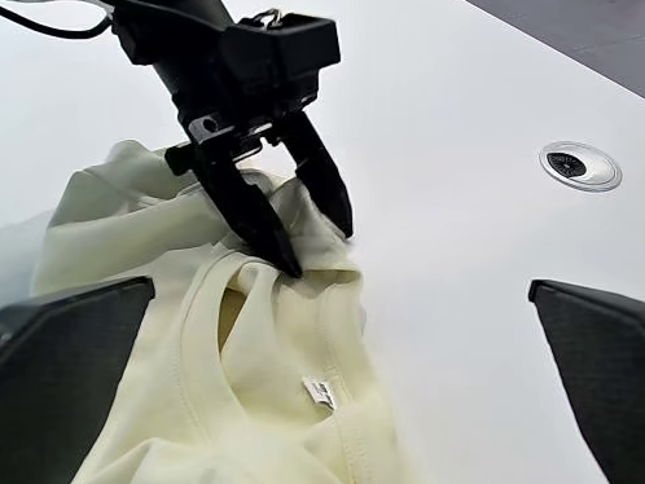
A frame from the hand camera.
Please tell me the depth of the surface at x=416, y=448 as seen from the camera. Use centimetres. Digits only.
16.3
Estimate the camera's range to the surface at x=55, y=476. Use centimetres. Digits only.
6.5
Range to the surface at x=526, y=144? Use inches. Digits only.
12.5
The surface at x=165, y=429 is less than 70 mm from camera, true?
no
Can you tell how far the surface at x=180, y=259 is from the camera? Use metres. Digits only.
0.223
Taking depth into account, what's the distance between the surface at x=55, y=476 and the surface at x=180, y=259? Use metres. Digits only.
0.164
